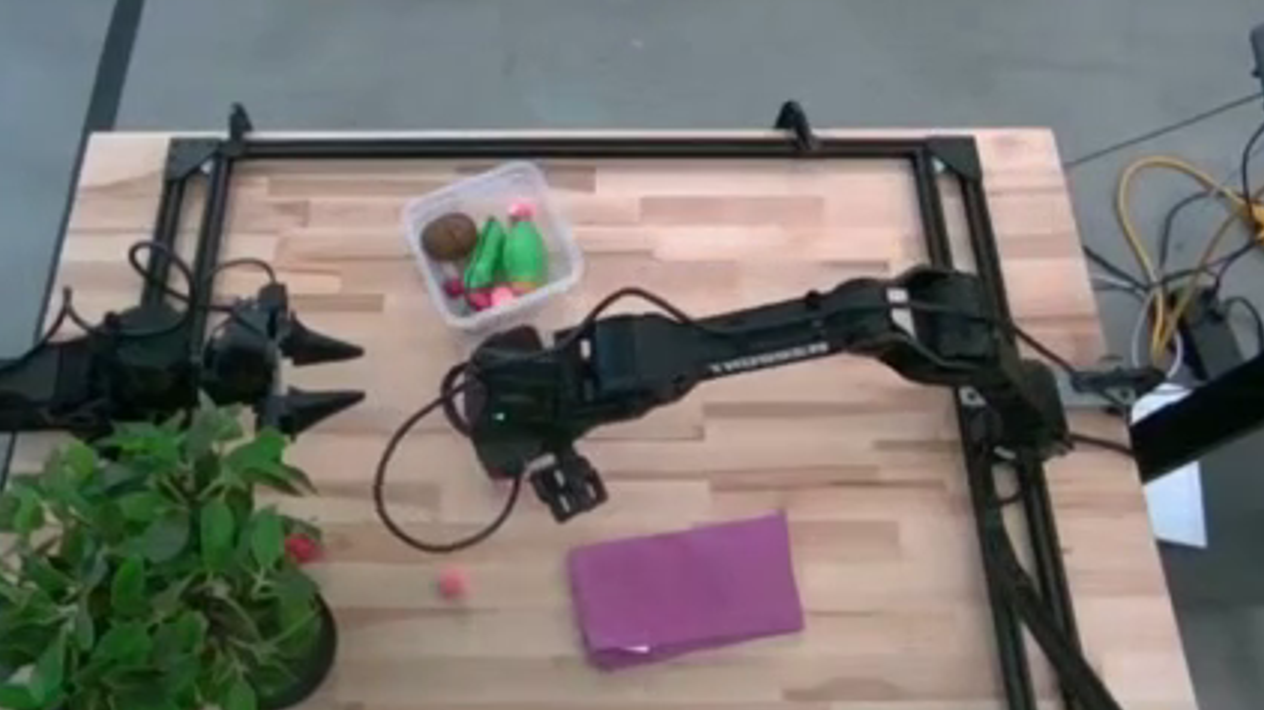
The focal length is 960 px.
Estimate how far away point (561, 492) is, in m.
0.871
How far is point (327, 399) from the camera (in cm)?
89.8
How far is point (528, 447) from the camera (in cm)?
84.8
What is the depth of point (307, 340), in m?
0.928
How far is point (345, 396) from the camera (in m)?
0.907
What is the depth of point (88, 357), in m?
0.861
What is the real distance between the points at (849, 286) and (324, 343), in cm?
50.1
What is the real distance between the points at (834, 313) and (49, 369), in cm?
67.7
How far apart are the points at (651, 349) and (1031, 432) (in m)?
0.423
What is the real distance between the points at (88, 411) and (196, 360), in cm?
10.0
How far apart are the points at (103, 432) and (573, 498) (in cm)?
45.3
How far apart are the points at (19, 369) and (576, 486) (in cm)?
51.3
